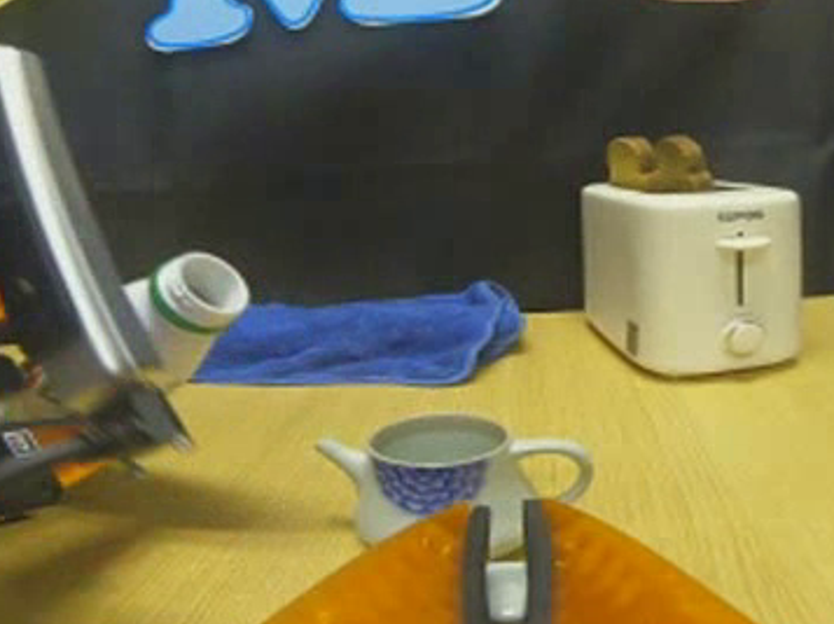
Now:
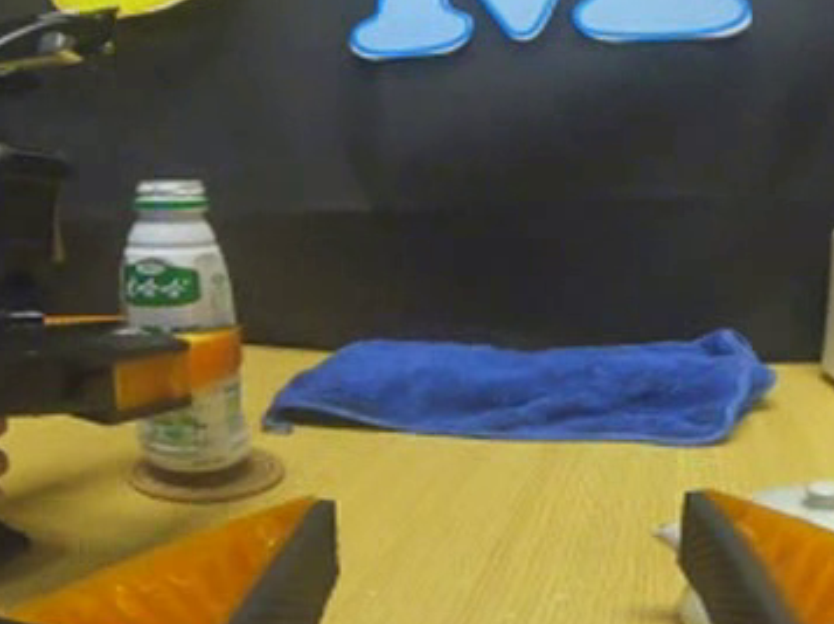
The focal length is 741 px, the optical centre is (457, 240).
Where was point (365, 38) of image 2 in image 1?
[159, 33]
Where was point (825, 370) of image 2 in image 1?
[587, 317]
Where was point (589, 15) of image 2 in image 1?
[354, 2]
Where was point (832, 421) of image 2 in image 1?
[576, 364]
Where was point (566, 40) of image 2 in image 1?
[334, 27]
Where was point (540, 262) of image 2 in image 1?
[321, 229]
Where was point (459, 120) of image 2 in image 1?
[242, 103]
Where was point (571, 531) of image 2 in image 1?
[304, 458]
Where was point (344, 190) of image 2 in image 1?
[147, 172]
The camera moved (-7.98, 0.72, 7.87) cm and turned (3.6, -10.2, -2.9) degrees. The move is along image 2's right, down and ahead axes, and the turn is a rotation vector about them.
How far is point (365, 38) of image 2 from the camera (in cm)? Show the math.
Same point in image 1: (159, 33)
Lens distortion: too large to triangulate
Estimated depth ≈ 68.3 cm
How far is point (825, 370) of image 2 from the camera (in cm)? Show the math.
Same point in image 1: (587, 317)
Lens distortion: too large to triangulate
Estimated depth ≈ 57.4 cm
